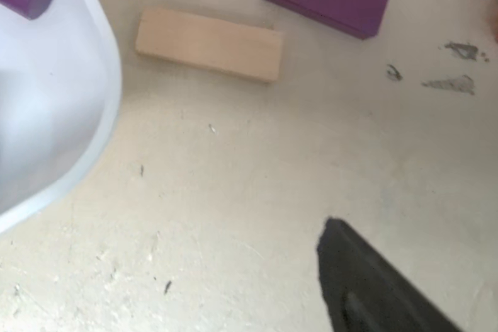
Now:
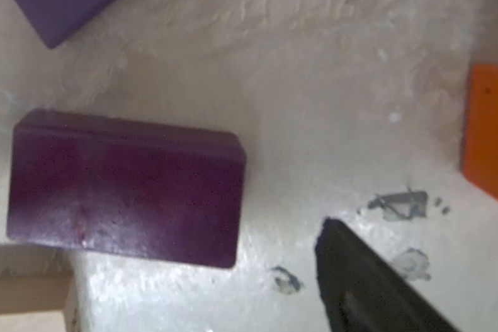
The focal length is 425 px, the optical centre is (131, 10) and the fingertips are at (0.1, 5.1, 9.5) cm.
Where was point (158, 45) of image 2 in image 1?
out of view
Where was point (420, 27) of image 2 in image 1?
out of view
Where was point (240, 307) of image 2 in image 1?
[365, 79]
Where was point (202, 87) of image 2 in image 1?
out of view
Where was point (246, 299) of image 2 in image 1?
[370, 75]
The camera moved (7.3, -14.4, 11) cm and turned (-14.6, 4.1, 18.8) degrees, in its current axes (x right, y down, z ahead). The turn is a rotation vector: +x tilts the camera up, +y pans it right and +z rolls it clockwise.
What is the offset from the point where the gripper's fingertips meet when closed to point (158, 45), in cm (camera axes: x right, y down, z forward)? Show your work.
Match in image 1: out of view, so can't triangulate
Estimated depth ≈ 12.1 cm
Right of the camera = (x − centre x) × depth / focal length = (158 − 131) × 12.1 / 425 = 0.8 cm
Down from the camera = (y − centre y) × depth / focal length = (45 − 10) × 12.1 / 425 = 1.0 cm
From the fingertips = (right, down, depth) − fingertips = (0.8, 1.0, 12.1) − (0.1, 5.1, 9.5) = (0.7, -4.1, 2.6) cm
Between the fingers? no
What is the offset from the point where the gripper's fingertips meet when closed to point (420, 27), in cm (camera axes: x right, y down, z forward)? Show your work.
Match in image 1: out of view, so can't triangulate
Estimated depth ≈ 11.5 cm
Right of the camera = (x − centre x) × depth / focal length = (420 − 131) × 11.5 / 425 = 7.8 cm
Down from the camera = (y − centre y) × depth / focal length = (27 − 10) × 11.5 / 425 = 0.5 cm
From the fingertips = (right, down, depth) − fingertips = (7.8, 0.5, 11.5) − (0.1, 5.1, 9.5) = (7.7, -4.6, 2.0) cm
Between the fingers? no
